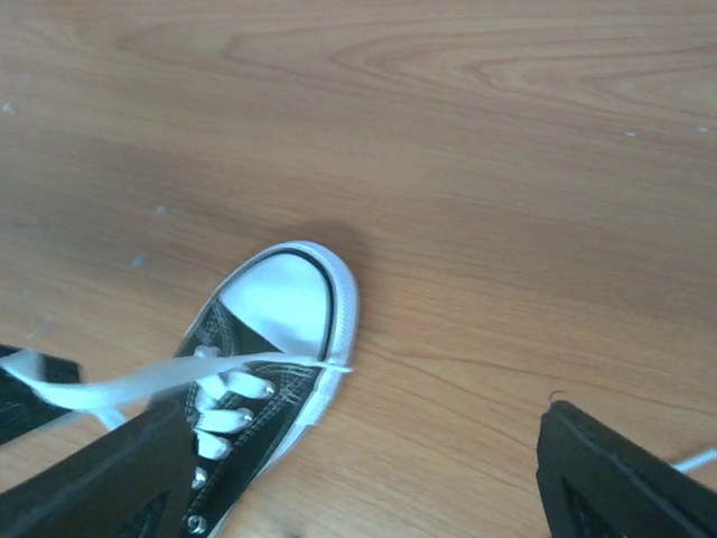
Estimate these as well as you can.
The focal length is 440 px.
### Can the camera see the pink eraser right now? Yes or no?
no

### How far is the toe cap from where the picture was taken? Measure in centimeters. Tell me briefly.
Close to 22.7 cm.

